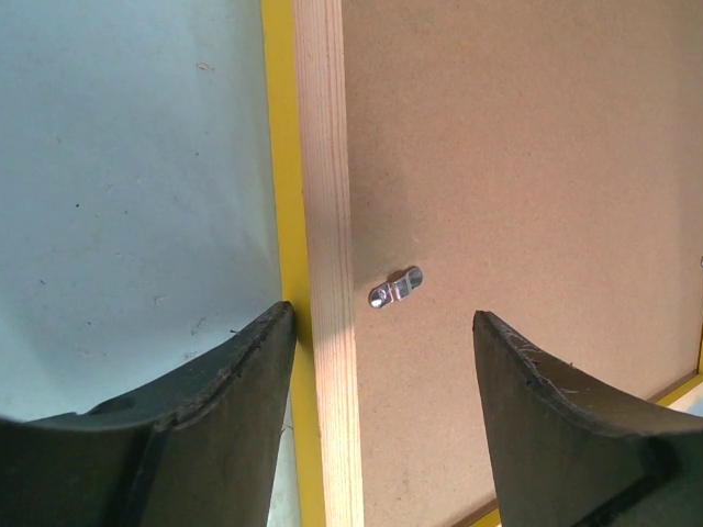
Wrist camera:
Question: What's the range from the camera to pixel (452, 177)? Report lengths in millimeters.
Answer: Approximately 180 millimeters.

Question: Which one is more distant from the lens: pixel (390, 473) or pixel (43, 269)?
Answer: Pixel (390, 473).

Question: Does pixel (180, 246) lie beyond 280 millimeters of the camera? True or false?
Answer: False.

